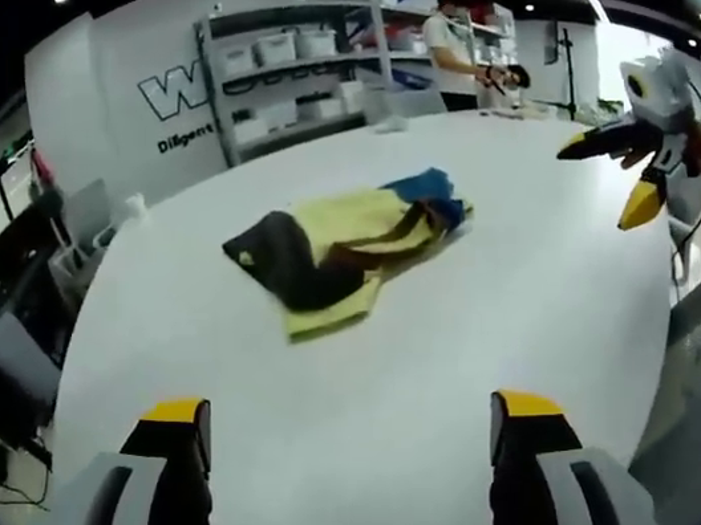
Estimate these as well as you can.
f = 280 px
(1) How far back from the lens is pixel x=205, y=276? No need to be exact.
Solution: 36 cm
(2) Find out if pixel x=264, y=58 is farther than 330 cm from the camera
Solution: no
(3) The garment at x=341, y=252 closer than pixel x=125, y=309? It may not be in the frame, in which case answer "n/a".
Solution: yes
